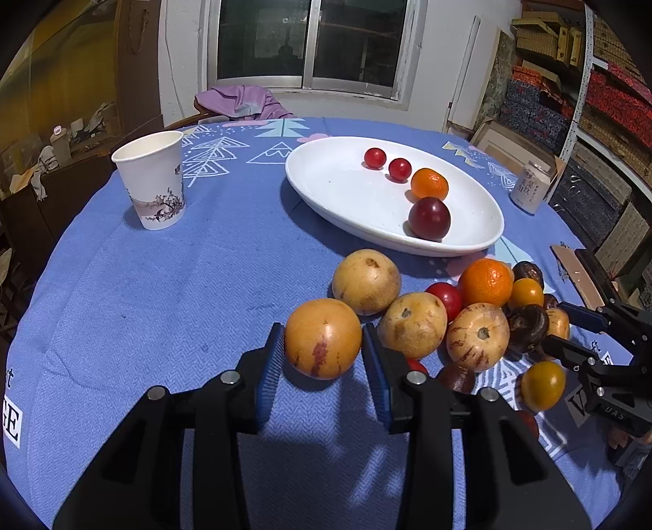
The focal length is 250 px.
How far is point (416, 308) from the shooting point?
134 millimetres

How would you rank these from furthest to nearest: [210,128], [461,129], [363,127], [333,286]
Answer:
[461,129] > [363,127] > [210,128] > [333,286]

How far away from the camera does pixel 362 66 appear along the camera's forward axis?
1080mm

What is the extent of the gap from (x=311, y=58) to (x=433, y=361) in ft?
4.852

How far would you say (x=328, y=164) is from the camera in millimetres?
304

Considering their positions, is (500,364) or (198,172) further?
(198,172)

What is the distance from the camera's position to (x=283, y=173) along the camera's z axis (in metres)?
0.303

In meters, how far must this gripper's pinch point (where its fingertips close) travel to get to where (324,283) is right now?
0.058

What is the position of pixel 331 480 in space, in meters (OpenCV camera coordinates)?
(0.005, 0.106, 0.093)

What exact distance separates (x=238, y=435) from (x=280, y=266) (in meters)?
0.124

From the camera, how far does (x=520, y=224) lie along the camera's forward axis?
306 mm

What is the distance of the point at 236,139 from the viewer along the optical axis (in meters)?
0.389

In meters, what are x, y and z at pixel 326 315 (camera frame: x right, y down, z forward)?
(0.002, 0.021, 0.113)

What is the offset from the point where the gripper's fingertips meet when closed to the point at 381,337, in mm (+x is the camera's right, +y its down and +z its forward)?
(35, 5, 10)

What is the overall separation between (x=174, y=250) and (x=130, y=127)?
3.369ft

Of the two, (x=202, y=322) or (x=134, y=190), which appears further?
(x=134, y=190)

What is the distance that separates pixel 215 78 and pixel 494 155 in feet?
5.399

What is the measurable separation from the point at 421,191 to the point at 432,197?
0.179ft

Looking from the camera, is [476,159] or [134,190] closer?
[134,190]

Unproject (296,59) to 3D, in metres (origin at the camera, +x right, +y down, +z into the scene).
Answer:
(-0.142, -1.151, 1.017)

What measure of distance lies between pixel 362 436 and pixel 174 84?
150.2 cm

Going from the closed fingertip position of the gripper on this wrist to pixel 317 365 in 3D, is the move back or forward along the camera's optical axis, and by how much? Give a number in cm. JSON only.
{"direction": "back", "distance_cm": 2.3}

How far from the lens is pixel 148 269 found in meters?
0.169

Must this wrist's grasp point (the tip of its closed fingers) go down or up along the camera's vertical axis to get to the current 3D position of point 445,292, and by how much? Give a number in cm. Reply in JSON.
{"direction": "up", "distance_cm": 1.9}

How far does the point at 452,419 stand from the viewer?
6.3 centimetres

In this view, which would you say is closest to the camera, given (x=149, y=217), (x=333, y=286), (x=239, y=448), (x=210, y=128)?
(x=239, y=448)

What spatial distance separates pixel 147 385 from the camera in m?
0.110
